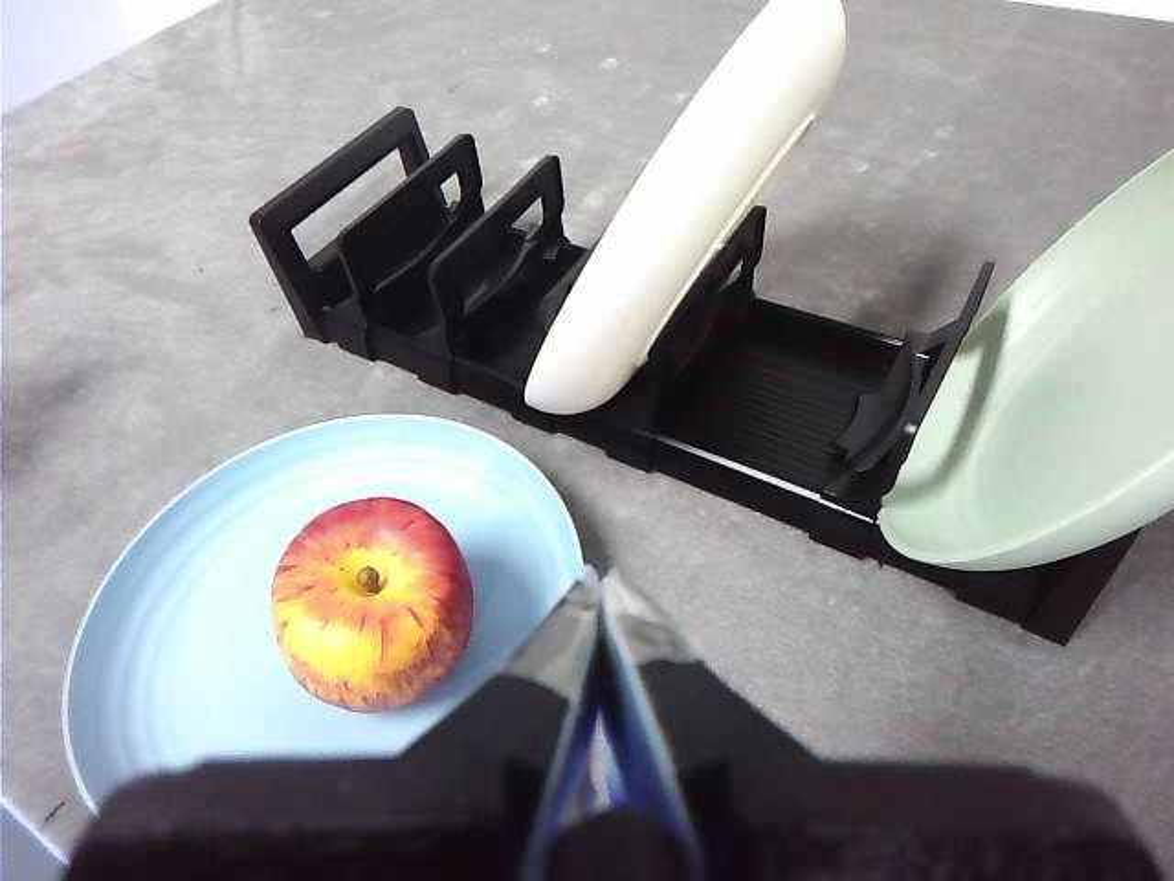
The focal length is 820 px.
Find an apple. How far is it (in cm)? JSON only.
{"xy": [375, 604], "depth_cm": 27.5}
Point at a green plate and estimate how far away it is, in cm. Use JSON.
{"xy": [1055, 430], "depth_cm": 30.9}
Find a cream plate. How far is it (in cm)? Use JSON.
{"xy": [697, 200], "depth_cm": 25.0}
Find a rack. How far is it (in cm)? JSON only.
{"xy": [769, 397], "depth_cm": 40.0}
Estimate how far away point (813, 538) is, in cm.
35.0
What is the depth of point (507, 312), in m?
0.451
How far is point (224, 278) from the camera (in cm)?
51.1
